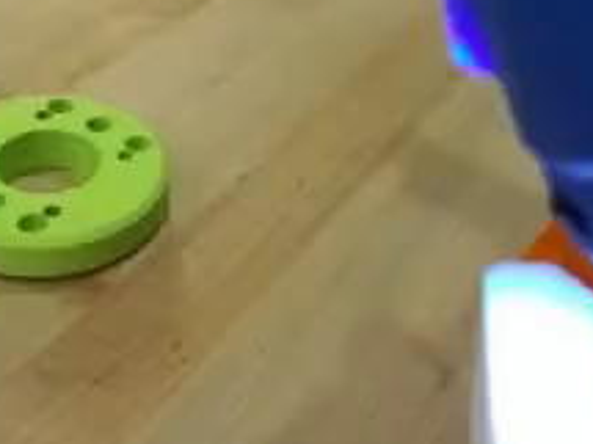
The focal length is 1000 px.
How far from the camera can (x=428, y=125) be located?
472 mm

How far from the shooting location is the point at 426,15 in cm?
54.9

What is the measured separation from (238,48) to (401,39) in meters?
0.087

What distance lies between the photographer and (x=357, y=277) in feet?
1.294

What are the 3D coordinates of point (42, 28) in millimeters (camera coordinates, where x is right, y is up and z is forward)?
(-120, 93, 498)

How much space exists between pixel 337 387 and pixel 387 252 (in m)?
0.072

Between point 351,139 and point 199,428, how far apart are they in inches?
6.67

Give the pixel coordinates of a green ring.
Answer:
(39, 186)

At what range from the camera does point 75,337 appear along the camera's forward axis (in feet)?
1.182

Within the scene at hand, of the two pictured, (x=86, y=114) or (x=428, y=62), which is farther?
(x=428, y=62)

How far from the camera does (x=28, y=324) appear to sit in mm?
363

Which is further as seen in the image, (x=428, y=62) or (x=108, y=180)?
(x=428, y=62)

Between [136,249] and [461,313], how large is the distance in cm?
12.6

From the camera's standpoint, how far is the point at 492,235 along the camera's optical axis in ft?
1.377

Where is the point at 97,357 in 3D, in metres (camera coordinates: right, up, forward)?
(-0.065, -0.045, 0.354)

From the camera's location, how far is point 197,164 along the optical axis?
1.423 ft

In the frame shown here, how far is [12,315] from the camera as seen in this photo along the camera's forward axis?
1.194 feet
